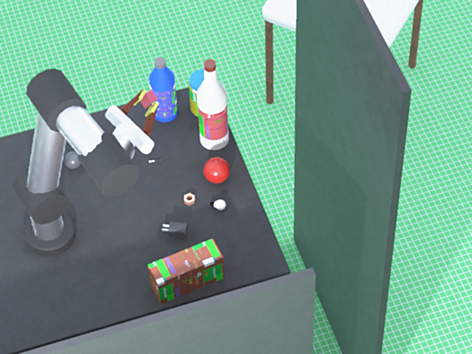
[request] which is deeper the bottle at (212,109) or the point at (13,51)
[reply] the point at (13,51)
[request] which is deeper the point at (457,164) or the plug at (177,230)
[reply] the point at (457,164)
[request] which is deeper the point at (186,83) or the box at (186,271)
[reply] the point at (186,83)
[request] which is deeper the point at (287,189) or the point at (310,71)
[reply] the point at (287,189)
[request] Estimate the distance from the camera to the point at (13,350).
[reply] 3.34 m
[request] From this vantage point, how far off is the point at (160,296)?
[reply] 3.37 m
